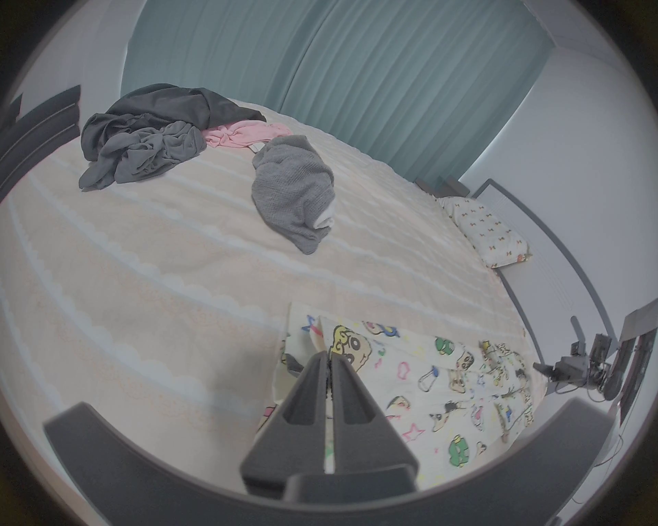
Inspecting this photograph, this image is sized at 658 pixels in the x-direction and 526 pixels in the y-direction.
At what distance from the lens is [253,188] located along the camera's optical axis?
23.7 centimetres

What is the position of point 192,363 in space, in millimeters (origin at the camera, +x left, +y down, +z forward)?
(104, 77, 105)

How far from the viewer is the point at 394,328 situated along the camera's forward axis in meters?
0.203

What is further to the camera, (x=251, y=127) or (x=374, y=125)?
(x=374, y=125)

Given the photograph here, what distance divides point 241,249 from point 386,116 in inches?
59.76

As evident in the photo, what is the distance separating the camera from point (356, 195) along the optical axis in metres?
0.452

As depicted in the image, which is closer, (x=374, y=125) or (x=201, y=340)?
(x=201, y=340)

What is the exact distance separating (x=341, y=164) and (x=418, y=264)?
1.476ft

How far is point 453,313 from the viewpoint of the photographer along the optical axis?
308mm

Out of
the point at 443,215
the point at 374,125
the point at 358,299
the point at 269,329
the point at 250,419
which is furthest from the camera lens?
the point at 374,125

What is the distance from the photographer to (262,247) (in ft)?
0.687

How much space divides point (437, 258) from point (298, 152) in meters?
0.431

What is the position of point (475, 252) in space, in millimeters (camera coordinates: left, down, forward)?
(-811, -59, 796)

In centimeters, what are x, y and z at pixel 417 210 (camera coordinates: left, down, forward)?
(-37.9, -22.1, 68.1)

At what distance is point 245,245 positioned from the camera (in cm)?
19.9

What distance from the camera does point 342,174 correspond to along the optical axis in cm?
50.8

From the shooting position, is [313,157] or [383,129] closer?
[313,157]

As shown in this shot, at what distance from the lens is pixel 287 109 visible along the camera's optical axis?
103.6 centimetres

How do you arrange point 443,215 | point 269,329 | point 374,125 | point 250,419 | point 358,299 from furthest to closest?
point 374,125
point 443,215
point 358,299
point 269,329
point 250,419

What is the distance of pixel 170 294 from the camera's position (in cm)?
12.6

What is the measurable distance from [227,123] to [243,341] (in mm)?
471

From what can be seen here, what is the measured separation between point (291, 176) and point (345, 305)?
0.178 m

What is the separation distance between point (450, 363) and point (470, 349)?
3.25 inches
